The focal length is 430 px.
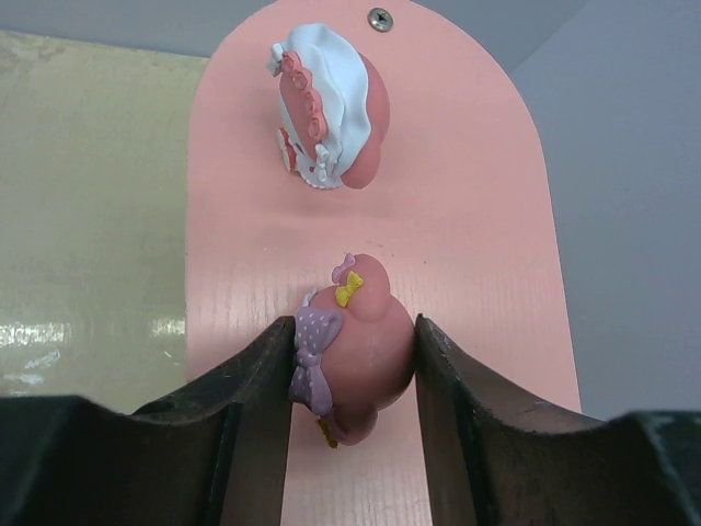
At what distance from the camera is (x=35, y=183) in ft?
1.536

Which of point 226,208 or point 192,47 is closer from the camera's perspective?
point 226,208

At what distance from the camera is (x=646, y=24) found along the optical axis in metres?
0.452

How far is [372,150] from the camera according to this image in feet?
0.479

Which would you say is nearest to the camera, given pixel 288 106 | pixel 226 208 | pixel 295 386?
pixel 295 386

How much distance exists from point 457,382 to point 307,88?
0.100m

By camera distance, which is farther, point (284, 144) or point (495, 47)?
point (495, 47)

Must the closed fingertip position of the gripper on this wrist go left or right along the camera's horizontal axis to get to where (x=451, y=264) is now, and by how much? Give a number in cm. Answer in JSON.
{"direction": "right", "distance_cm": 4.4}

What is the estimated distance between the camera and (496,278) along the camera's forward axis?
20.6cm

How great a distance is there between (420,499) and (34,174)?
52.3 centimetres

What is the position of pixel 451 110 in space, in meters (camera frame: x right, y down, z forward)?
(0.047, -0.081, 0.218)

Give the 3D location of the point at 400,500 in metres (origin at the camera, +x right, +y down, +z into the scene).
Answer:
(0.016, 0.093, 0.172)

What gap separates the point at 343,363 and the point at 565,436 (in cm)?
8.2

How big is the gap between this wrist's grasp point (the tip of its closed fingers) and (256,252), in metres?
0.053

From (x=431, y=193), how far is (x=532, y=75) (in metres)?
0.522

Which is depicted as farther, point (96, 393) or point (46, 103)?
point (46, 103)

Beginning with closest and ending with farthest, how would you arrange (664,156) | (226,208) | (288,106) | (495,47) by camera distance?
(288,106) → (226,208) → (664,156) → (495,47)

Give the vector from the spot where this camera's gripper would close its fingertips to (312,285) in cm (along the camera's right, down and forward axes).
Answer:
(-1.8, -1.1, 2.9)

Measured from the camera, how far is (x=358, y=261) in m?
0.134

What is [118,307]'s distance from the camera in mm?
473

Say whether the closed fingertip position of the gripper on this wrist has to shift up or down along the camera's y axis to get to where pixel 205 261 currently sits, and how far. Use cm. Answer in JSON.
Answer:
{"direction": "up", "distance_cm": 2.1}

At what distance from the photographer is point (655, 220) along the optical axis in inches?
17.52

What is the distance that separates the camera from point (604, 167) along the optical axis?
503 millimetres

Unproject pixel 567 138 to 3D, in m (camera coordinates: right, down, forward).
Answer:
(0.271, -0.170, 0.555)

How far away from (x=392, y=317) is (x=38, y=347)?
1.534ft

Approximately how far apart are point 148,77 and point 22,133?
15.3 cm

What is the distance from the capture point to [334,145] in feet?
0.457
